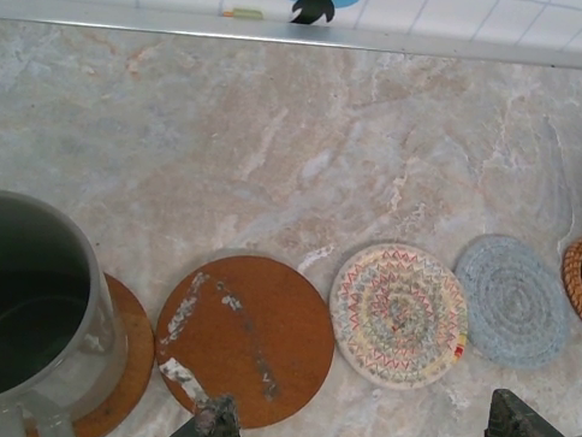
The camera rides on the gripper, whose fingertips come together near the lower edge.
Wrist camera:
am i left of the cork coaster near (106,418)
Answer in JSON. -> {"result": false}
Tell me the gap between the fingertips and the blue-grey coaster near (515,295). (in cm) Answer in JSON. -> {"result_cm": 30.7}
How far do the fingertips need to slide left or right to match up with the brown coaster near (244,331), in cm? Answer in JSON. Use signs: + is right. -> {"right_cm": -7.2}
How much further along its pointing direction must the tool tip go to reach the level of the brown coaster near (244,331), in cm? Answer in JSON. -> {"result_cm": 16.9}
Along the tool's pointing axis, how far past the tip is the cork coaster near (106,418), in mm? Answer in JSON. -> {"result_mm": 115}
